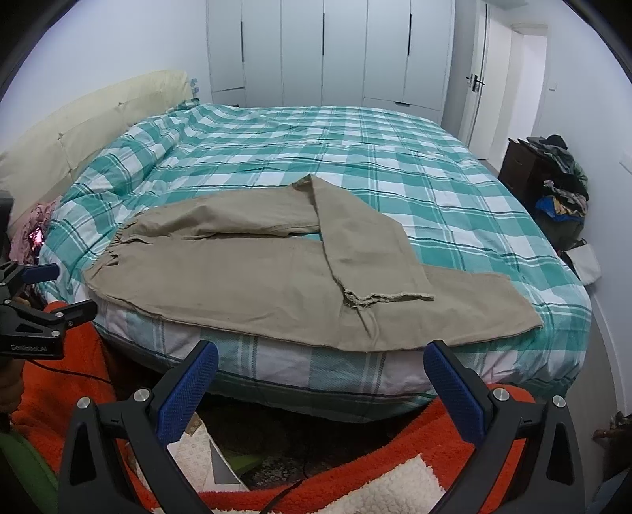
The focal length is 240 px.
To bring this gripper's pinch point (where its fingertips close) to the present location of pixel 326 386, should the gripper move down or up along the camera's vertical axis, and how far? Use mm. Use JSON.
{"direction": "down", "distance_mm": 118}

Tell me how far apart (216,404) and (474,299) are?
737mm

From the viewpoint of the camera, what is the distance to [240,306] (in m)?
0.326

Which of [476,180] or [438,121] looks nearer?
[476,180]

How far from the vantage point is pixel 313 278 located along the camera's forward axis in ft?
1.232

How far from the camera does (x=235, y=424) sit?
0.589 m

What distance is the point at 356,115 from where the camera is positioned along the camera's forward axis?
4.039ft

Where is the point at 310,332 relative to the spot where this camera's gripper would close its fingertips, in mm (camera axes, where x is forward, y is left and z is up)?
(168, 10, -40)

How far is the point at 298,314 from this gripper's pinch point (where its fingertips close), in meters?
0.190

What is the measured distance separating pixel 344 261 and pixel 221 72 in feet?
8.260

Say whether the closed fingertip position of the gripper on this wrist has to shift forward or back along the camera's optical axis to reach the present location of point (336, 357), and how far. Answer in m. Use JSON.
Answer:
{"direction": "forward", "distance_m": 0.162}

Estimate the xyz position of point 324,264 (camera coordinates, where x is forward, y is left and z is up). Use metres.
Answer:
(0.399, -0.011, 0.010)

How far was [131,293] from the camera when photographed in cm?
32.9

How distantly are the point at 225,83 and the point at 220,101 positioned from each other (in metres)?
0.202

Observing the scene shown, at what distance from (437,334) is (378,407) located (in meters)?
0.139

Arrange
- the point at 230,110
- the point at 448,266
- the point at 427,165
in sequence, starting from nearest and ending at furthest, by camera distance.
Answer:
the point at 448,266
the point at 427,165
the point at 230,110

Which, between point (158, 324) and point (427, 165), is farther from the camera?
point (427, 165)

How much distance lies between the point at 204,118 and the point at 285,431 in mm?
1546

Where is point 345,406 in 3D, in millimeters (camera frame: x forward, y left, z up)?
(317, -40, -199)

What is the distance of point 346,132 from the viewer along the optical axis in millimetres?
963

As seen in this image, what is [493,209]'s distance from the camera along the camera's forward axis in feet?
1.844

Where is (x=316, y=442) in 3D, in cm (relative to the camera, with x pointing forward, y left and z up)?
(56.2, 0.4, -48.2)

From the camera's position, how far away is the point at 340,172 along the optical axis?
2.213ft

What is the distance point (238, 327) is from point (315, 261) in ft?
0.560

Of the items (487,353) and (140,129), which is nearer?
(487,353)

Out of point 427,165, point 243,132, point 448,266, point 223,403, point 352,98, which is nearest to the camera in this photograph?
point 448,266

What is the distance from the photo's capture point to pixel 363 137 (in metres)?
0.914
